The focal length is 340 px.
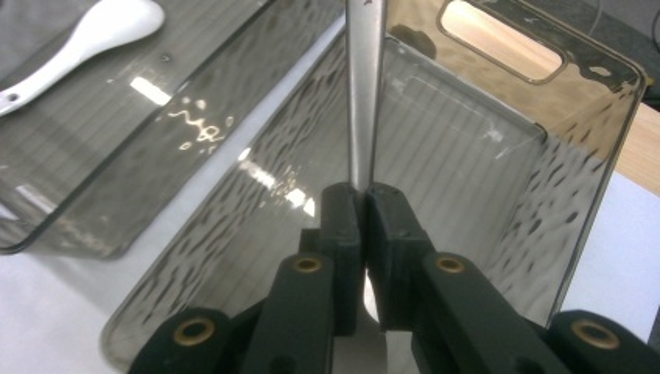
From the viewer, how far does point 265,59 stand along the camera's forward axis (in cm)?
21.0

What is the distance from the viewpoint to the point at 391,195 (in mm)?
87

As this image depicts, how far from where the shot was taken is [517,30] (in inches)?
8.09

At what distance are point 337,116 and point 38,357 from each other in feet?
0.759

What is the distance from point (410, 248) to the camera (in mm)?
72

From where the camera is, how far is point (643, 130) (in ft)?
0.925

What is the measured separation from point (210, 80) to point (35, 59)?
163 mm

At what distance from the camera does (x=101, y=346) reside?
0.127 metres

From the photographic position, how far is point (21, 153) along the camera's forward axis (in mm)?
218

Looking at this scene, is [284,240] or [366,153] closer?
[366,153]

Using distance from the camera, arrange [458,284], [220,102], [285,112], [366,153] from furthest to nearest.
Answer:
[220,102], [285,112], [366,153], [458,284]

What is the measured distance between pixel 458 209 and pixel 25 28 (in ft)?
1.039

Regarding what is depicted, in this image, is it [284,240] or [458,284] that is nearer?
[458,284]

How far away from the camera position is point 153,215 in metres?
0.210

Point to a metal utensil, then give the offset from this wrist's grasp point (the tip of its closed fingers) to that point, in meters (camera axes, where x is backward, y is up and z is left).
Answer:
(363, 94), offset (0.029, 0.029, 0.001)

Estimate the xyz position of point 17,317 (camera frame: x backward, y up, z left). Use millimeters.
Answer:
(-195, -75, 180)

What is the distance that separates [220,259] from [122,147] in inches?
3.50

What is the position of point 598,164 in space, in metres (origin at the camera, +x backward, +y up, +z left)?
(-0.175, 0.012, -0.140)
